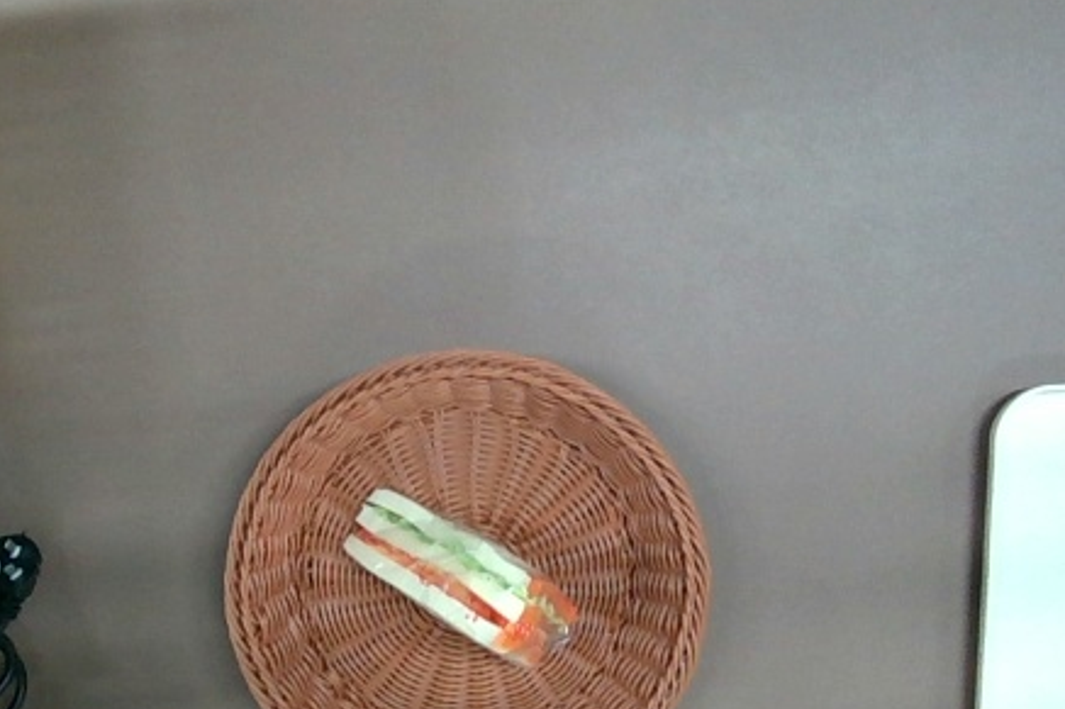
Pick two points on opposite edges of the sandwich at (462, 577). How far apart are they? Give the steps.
True size ≈ 5.1 cm
Edges: (438, 618), (486, 538)
Size in the image = √((486 − 438)² + (618 − 538)²) = 93 px
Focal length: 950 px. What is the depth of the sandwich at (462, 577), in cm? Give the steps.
Distance = focal length × true size ÷ size in the image = 950 × 5.1 ÷ 93 = 52.1 cm
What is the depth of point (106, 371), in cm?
60.8
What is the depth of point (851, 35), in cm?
56.8
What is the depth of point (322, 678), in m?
0.62
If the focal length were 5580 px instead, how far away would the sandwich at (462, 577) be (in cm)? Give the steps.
Distance = focal length × true size ÷ size in the image = 5580 × 5.1 ÷ 93 = 306.0 cm
